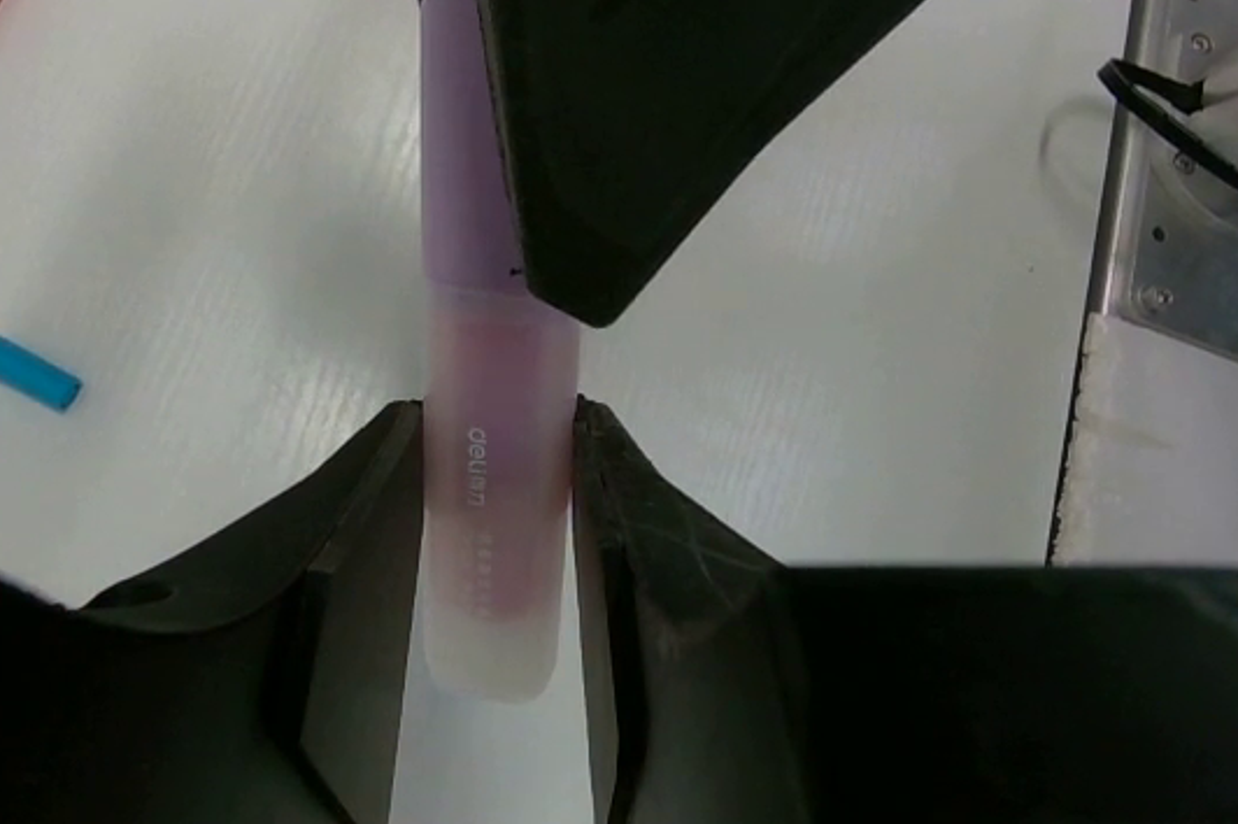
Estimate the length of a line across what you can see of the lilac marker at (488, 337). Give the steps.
True size ≈ 2.2 cm
Endpoints: (428, 337), (577, 337)
Size in pixels = 577 − 428 = 149 px
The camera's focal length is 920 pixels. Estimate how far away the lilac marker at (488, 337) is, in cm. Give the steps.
Distance = focal length × true size / size in pixels = 920 × 2.2 / 149 = 13.6 cm
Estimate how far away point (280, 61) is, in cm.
33.3
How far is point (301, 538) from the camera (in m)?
0.088
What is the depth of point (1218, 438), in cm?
37.2
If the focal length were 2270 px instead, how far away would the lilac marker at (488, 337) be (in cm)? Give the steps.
Distance = focal length × true size / size in pixels = 2270 × 2.2 / 149 = 33.5 cm
